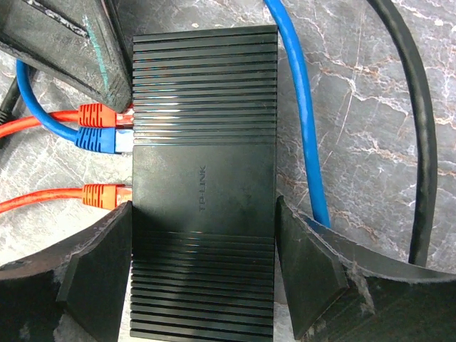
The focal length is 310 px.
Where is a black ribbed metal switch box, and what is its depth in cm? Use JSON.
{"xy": [205, 71], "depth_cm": 13.1}
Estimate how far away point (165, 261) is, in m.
0.14
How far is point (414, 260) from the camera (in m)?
0.14
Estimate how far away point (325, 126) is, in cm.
14.9
